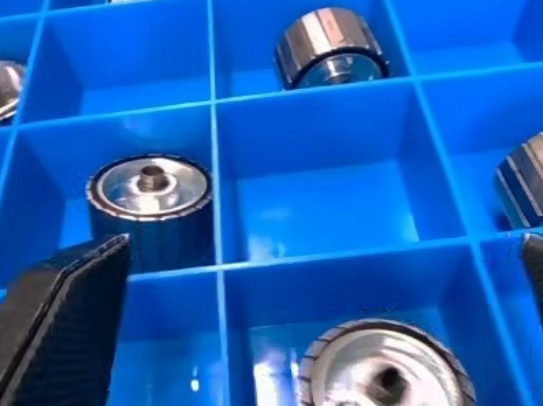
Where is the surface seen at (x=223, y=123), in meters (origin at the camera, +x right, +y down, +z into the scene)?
(-0.013, -0.022, 0.152)

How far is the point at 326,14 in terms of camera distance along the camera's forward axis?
0.545 feet

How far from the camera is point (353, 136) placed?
0.532 feet

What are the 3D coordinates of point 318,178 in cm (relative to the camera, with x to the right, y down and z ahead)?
(1.5, -0.8, 17.0)

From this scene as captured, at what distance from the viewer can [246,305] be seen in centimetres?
13.2

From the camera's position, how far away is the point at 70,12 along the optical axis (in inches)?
6.69

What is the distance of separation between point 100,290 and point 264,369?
64 millimetres

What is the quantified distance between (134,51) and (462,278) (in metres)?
0.13

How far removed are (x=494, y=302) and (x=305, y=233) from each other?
0.197 feet

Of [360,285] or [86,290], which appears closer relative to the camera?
[86,290]

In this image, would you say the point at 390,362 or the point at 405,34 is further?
the point at 405,34

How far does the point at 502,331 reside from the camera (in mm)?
110

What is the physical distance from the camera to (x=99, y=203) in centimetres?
13.8

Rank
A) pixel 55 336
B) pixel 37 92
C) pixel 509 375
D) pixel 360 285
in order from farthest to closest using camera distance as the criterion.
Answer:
1. pixel 37 92
2. pixel 360 285
3. pixel 509 375
4. pixel 55 336

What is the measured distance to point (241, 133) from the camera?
156 mm

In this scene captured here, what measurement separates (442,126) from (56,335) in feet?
0.42

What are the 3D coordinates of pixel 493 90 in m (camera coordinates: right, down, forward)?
(0.063, -0.032, 0.153)

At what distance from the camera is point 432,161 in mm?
140

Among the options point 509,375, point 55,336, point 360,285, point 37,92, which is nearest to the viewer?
point 55,336

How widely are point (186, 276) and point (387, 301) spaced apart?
5.1cm

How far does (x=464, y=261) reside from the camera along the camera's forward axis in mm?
125

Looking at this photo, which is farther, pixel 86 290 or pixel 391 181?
pixel 391 181

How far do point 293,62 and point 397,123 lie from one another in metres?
0.04
